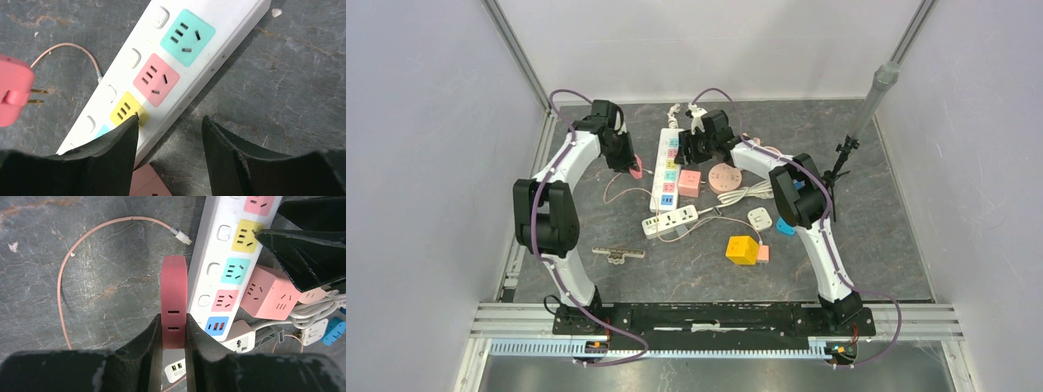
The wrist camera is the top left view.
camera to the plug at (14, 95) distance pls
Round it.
16 cm.
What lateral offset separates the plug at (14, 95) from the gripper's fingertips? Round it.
14 cm to the left.
